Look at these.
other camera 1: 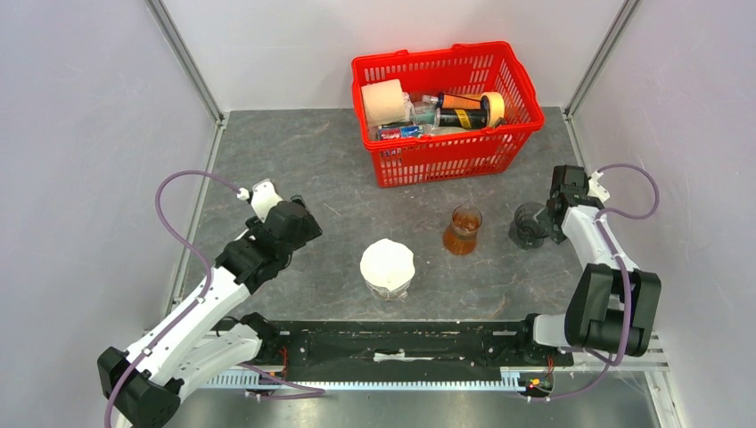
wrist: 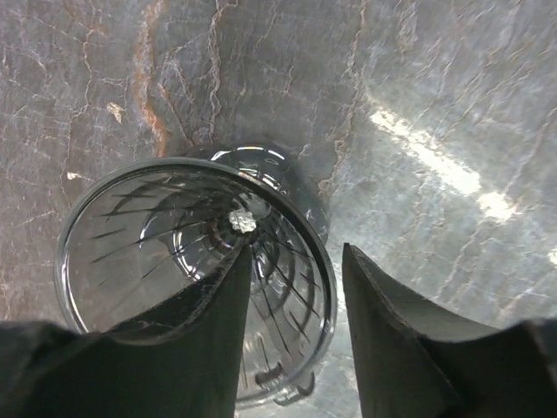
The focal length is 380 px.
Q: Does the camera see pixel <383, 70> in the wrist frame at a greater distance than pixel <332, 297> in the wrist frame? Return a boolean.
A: true
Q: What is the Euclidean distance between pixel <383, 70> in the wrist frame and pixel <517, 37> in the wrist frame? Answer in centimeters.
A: 6.3 cm
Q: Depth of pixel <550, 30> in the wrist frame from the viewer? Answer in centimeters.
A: 16.5 cm
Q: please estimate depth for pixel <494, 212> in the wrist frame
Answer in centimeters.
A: 19.5 cm
